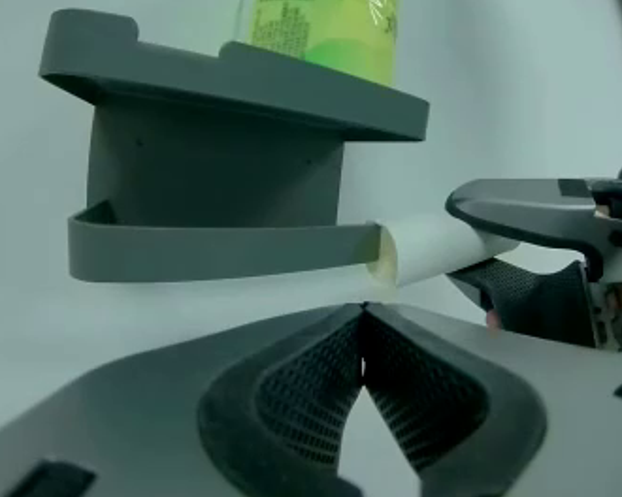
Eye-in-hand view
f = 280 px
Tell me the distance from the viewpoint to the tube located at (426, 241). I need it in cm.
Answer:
The depth is 14.1 cm.
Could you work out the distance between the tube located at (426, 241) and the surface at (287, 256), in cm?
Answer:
Just about 7.1 cm.
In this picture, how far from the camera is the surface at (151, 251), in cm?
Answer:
The depth is 10.0 cm.
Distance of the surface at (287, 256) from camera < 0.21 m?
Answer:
yes
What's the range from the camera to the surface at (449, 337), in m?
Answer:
That's 0.081 m.
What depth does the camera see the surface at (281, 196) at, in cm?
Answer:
Maybe 20.3 cm.
